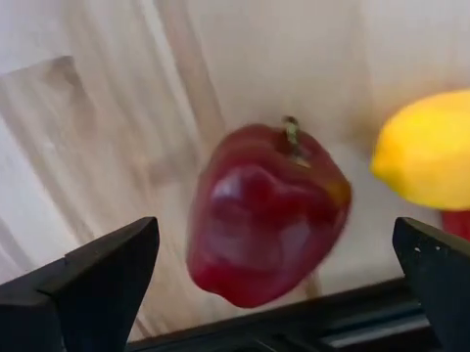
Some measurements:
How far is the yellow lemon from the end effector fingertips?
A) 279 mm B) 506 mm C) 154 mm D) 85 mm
D) 85 mm
